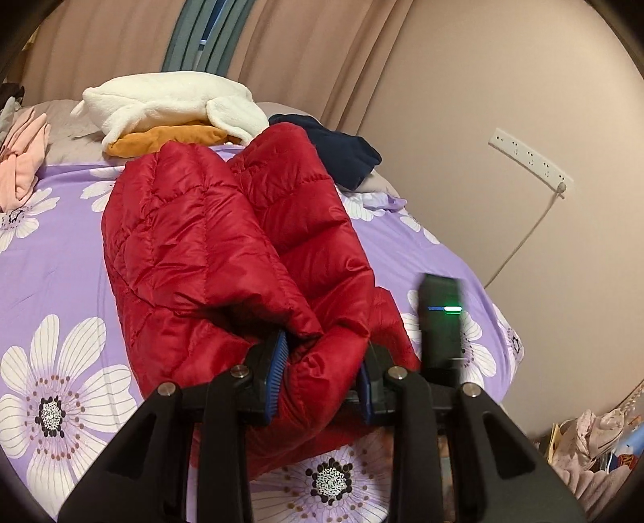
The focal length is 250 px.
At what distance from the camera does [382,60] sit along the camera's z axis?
3.568 feet

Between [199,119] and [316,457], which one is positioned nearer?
[316,457]

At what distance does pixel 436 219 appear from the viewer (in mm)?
1058

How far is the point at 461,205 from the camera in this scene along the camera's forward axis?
94.4 centimetres

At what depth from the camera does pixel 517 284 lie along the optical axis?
744 mm

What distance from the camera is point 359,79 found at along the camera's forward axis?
117.9 cm

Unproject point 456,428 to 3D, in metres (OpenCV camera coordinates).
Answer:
(0.044, 0.054, 0.059)

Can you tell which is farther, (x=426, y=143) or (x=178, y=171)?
(x=426, y=143)

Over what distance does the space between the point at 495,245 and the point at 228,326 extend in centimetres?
103.7

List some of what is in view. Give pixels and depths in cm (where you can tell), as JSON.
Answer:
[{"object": "dark navy garment", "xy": [338, 157], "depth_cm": 61.7}, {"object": "pink garment", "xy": [20, 157]}, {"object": "folded white fleece garment", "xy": [169, 103], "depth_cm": 39.1}]

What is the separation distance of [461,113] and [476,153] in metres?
0.224

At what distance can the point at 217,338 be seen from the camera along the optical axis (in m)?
0.103

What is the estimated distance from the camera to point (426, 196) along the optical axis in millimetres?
1088

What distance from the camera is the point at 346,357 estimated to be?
0.092 meters

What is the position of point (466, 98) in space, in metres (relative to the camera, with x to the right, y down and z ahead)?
(0.671, -0.772, 0.811)

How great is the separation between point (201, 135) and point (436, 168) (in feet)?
3.294

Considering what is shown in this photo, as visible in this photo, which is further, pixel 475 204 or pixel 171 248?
pixel 475 204

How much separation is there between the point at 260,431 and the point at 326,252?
0.298 feet
